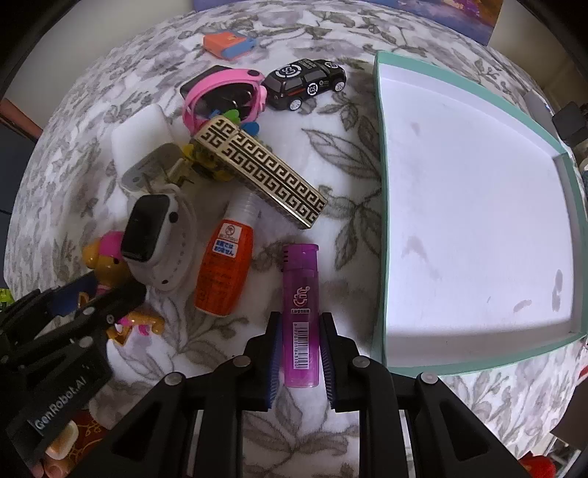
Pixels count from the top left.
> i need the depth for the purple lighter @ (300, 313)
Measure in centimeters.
Somewhere near 11.0 centimeters.
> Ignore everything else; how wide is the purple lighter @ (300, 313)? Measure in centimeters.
That'd be about 1.8 centimeters.
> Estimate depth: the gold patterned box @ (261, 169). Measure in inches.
Roughly 4.2 inches from the viewpoint.
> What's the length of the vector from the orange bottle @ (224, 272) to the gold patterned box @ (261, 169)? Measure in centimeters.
That's roughly 5.7 centimeters.
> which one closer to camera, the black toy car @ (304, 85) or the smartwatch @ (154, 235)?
The smartwatch is closer to the camera.
